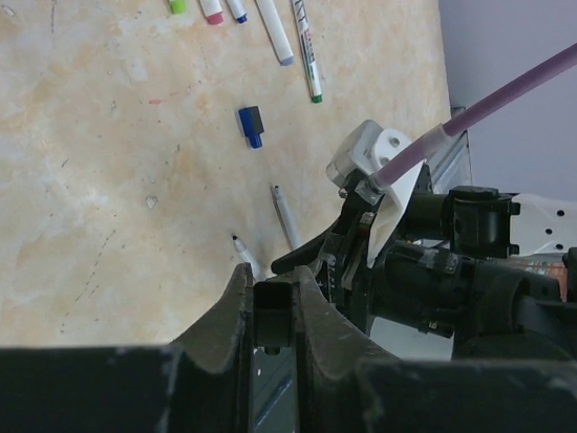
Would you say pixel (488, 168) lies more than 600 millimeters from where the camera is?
yes
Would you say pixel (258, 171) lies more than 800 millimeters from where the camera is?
no
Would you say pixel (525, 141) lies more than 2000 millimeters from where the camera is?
no
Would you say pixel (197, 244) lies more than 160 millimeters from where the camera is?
yes
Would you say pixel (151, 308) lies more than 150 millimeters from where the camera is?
yes
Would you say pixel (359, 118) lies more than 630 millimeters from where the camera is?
no
